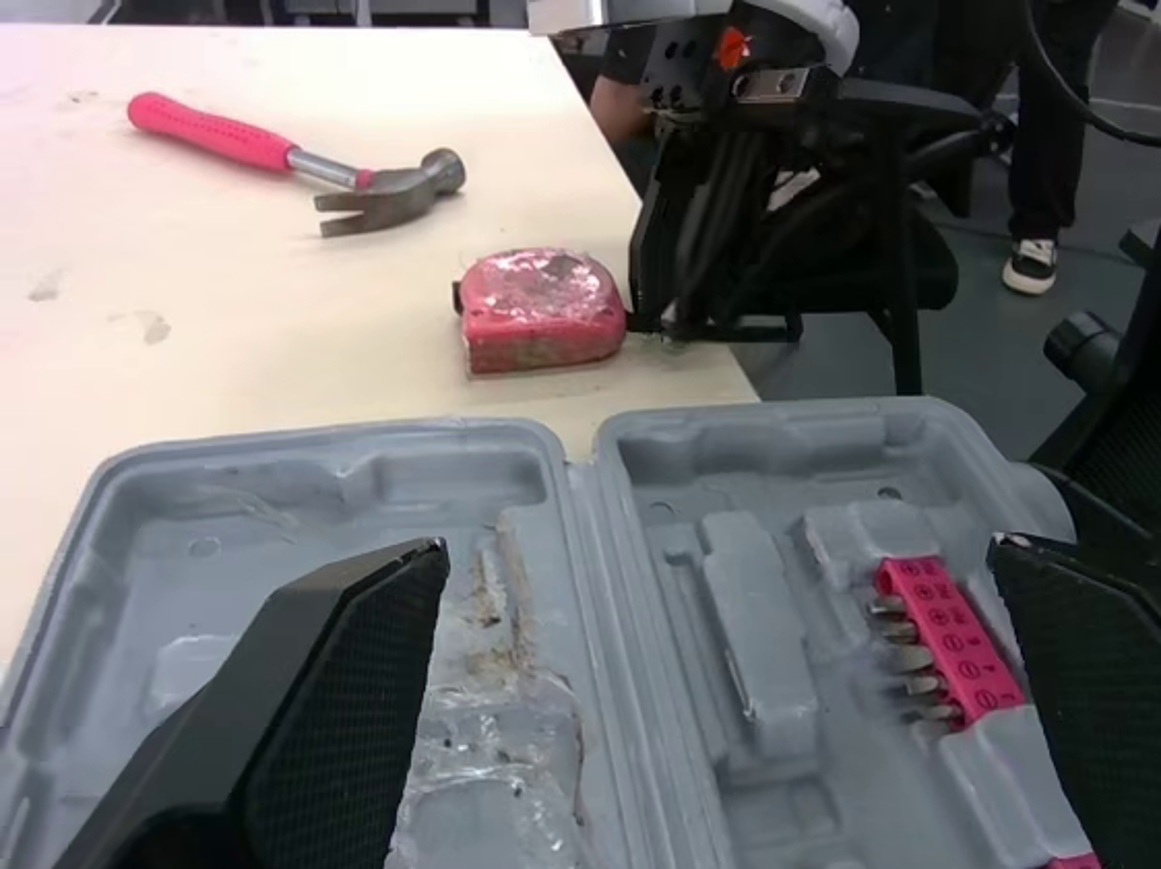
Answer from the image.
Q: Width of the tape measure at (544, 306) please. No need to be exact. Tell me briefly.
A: roughly 6 cm
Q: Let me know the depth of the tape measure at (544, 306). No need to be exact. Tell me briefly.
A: I'd estimate 29 cm.
